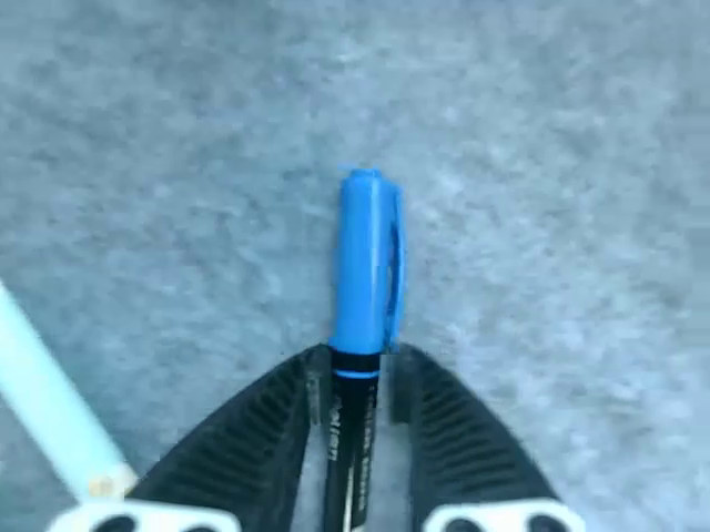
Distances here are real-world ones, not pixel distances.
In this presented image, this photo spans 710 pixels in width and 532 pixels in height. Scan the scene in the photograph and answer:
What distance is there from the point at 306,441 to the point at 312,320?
28 millimetres

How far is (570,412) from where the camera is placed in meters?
0.12

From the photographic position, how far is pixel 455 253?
12.2 centimetres

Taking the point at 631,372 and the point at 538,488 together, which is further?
the point at 631,372

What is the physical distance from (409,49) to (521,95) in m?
0.03

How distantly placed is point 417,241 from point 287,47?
0.06m

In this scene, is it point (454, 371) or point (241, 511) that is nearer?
point (241, 511)

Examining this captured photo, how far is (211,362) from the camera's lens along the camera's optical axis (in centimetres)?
12.4

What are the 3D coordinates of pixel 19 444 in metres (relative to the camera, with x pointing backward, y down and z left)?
(-0.122, 0.044, 0.086)

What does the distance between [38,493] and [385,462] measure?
0.283 ft

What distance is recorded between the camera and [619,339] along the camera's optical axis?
0.404 feet

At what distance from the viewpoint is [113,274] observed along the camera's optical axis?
12.2cm

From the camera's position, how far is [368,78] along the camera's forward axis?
4.70 inches

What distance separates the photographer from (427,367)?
112 mm

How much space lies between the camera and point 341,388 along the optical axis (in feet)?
0.37

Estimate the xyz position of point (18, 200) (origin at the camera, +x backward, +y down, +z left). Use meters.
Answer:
(-0.121, -0.016, 0.085)
